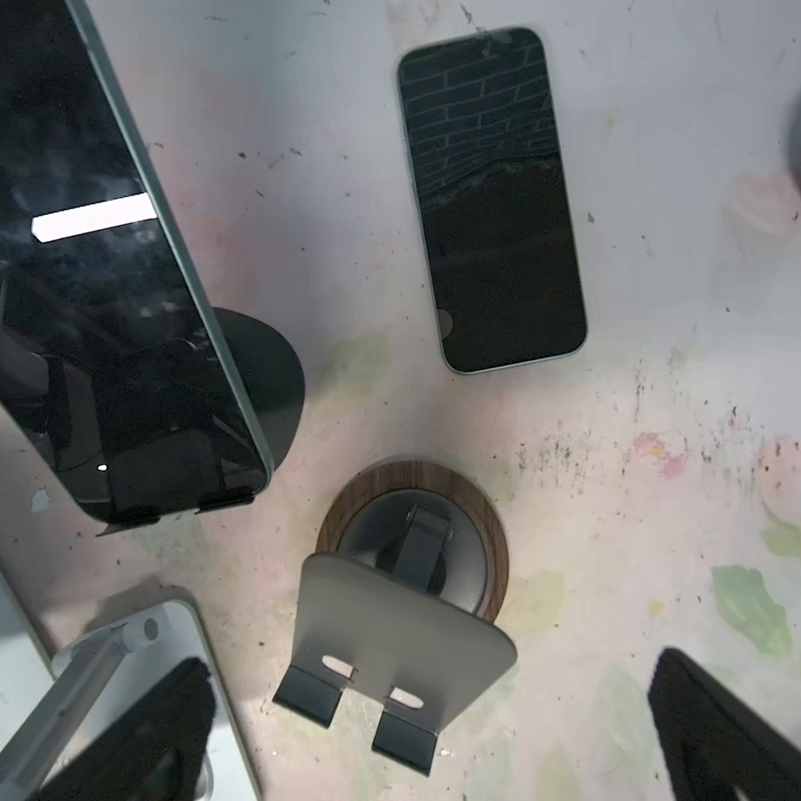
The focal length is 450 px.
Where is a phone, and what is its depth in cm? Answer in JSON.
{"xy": [488, 173], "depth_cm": 21.9}
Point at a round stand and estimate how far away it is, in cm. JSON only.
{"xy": [363, 529], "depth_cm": 20.9}
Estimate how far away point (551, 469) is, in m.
0.225
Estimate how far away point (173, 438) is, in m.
0.155
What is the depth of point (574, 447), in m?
0.225
